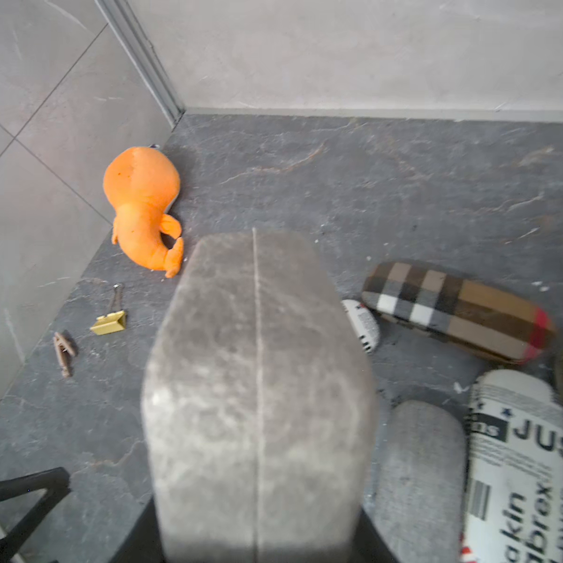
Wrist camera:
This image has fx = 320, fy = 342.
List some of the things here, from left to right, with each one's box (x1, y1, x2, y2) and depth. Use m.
- wooden clothespin: [53, 332, 77, 378]; 0.498 m
- gold binder clip: [90, 284, 126, 335]; 0.477 m
- orange plush toy: [104, 147, 183, 278]; 0.490 m
- white oval object: [342, 299, 380, 354]; 0.329 m
- plaid glasses case: [362, 262, 555, 365]; 0.283 m

